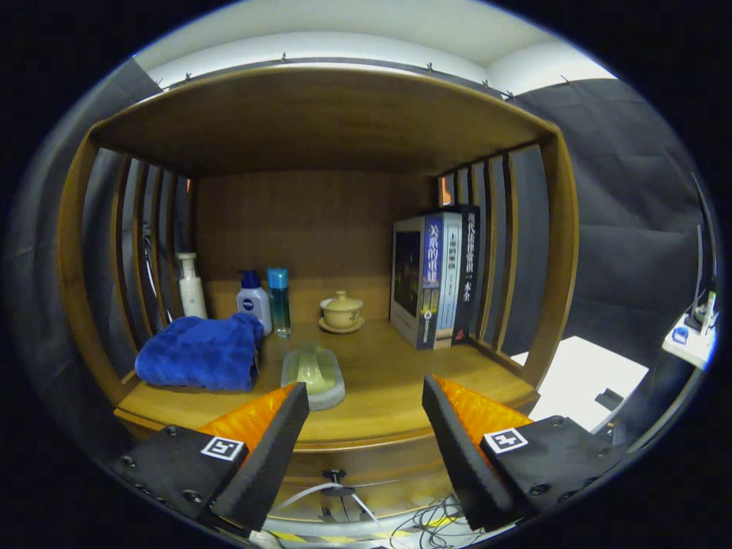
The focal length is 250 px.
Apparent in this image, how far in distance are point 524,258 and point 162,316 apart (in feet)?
3.790

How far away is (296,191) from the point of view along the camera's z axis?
487mm

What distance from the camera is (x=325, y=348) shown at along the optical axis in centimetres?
40.9

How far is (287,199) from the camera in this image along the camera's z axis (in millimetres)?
487

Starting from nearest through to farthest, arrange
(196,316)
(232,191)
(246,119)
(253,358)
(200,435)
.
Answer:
1. (200,435)
2. (246,119)
3. (253,358)
4. (196,316)
5. (232,191)

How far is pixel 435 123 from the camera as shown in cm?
25.6

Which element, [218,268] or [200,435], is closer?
[200,435]

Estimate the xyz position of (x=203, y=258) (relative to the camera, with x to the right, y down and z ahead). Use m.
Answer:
(-0.362, -0.044, 0.471)

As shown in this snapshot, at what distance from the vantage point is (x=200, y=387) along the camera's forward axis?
0.247 m

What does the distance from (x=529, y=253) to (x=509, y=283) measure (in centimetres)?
74.3

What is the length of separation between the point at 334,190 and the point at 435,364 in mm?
431

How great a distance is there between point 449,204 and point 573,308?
2.934 ft

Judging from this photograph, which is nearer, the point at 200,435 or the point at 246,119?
the point at 200,435

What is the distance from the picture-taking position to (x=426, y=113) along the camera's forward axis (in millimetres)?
230

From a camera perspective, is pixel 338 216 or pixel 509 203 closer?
pixel 509 203

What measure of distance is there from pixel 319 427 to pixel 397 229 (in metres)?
0.418

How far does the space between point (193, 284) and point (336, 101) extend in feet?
1.380

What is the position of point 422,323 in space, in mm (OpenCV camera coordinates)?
(92, 92, 394)

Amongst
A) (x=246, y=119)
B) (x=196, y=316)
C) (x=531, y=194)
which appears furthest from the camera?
(x=531, y=194)

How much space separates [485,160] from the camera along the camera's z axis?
351 mm

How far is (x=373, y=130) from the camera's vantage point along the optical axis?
0.958ft

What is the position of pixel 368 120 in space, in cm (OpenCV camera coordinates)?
(0.4, -22.4, 25.7)

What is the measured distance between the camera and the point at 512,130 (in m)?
0.226
